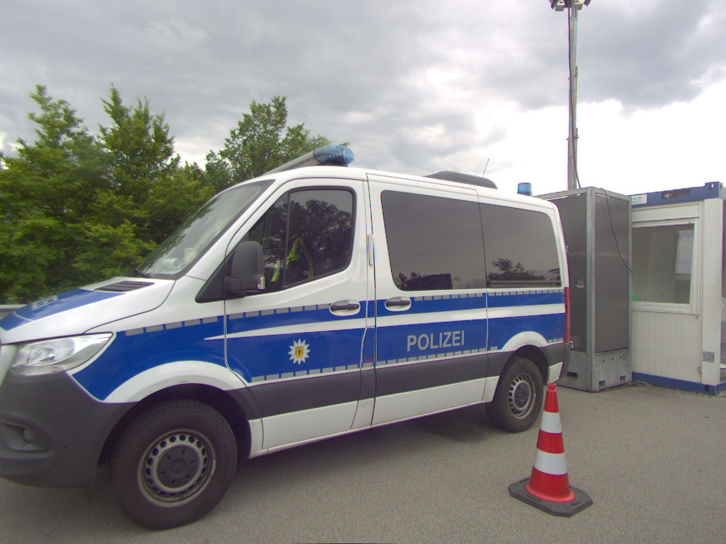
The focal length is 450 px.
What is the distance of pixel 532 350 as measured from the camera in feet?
15.8

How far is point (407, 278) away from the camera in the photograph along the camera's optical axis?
11.9 ft

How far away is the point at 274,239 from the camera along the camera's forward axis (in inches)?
179

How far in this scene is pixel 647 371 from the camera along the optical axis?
6.79 meters

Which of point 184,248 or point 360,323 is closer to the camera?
point 184,248

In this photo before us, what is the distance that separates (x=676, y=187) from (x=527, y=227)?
3503mm

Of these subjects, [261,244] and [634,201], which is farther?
[634,201]

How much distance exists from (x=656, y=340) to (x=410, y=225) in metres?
5.11

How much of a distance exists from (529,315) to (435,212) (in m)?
1.58

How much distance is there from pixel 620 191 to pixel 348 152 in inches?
201

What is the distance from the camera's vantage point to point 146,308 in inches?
99.4

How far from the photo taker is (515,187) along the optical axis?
4910mm

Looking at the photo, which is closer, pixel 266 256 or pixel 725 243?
pixel 266 256

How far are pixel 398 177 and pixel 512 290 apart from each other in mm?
1683

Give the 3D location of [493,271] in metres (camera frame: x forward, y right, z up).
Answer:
(4.28, 1.23, 0.01)

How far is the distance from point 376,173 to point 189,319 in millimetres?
1775

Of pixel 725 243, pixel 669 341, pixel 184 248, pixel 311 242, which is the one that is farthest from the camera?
pixel 725 243

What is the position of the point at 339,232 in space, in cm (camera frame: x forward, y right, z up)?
(366, -20, 31)

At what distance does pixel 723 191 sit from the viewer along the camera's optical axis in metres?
6.45

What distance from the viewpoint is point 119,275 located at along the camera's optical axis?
9.20 feet

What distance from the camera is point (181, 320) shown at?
2.54 metres

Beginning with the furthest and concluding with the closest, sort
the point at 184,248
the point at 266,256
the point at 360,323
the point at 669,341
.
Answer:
the point at 669,341 → the point at 266,256 → the point at 360,323 → the point at 184,248

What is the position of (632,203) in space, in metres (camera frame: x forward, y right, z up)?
(6.99, 4.12, 1.01)
